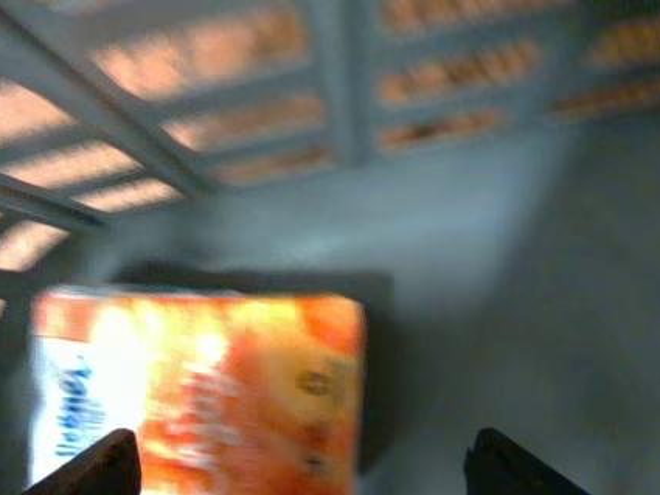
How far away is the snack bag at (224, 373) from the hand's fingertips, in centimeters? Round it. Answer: approx. 2 cm
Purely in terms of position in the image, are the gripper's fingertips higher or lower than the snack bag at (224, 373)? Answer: lower
